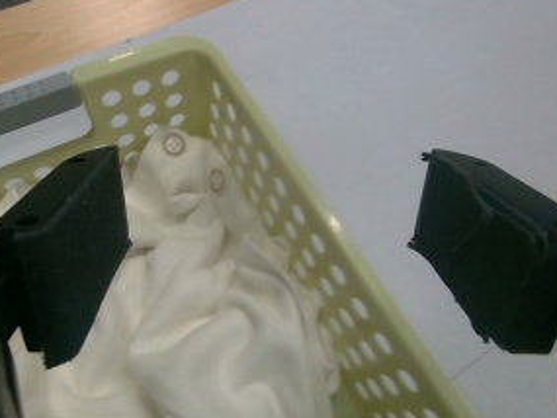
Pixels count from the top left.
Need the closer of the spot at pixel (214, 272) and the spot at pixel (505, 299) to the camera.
Of the spot at pixel (214, 272) and the spot at pixel (505, 299), nearest the camera position is the spot at pixel (505, 299).

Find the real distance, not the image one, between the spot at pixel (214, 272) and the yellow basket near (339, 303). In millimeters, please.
The 3D distance between the spot at pixel (214, 272) and the yellow basket near (339, 303) comes to 59 millimetres.

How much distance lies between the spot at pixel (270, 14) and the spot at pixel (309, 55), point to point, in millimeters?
From the spot at pixel (270, 14) to the spot at pixel (309, 55) it is 49 millimetres.

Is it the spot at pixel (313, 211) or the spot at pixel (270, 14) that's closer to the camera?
Of the spot at pixel (313, 211) and the spot at pixel (270, 14), the shallower in depth is the spot at pixel (313, 211).

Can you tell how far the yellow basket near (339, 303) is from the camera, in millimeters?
The yellow basket near (339, 303) lies at roughly 178 millimetres from the camera.

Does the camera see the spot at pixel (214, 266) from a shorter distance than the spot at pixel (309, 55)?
yes

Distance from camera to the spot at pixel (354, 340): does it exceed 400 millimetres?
no

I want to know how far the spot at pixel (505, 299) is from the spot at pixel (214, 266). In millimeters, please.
As the crow flies, the spot at pixel (505, 299) to the spot at pixel (214, 266) is 138 millimetres.

